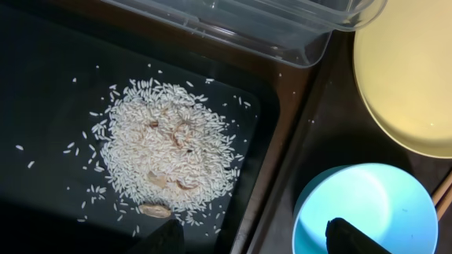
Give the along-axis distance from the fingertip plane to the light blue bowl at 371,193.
Approximately 125mm
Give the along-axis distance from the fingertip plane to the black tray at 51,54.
Approximately 148mm
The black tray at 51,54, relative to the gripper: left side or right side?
Left
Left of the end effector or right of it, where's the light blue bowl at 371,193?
Right
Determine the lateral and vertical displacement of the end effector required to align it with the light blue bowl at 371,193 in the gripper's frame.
Right 113mm / down 79mm
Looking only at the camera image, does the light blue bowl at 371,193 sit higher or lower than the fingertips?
Higher
